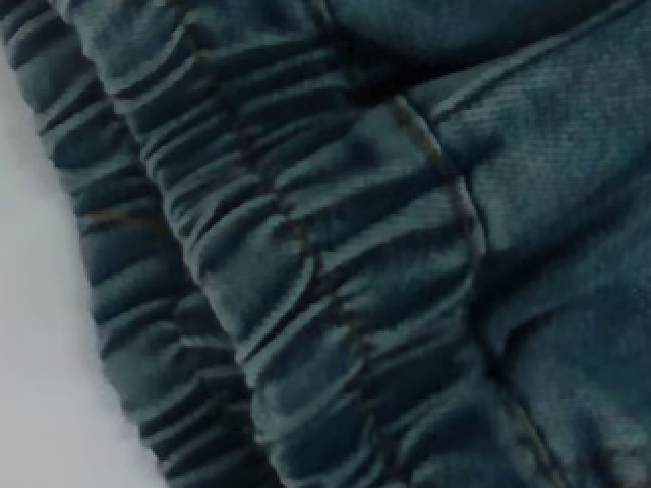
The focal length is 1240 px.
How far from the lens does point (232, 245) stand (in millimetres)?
202

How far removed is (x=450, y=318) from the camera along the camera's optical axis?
0.210 m

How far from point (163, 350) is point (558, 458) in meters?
0.071

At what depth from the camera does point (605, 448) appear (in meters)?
0.223

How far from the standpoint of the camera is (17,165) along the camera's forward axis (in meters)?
0.229

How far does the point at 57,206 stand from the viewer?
23.0 centimetres

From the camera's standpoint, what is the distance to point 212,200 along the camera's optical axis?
20.8 centimetres

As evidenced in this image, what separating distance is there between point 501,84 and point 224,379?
7.1 cm

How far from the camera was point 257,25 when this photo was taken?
215mm

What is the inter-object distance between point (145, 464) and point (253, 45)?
80mm

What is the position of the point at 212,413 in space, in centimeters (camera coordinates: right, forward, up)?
(-2.0, 22.5, -3.1)

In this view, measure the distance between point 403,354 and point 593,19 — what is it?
0.063 metres

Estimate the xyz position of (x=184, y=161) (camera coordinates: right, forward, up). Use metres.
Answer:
(-0.025, 0.216, 0.014)

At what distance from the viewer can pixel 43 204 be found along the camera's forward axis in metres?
0.230

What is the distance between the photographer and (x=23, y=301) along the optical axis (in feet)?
0.754

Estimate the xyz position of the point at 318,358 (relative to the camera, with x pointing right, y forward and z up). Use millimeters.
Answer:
(-1, 206, -19)

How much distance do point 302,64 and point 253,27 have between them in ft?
0.035

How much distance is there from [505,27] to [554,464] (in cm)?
7.7
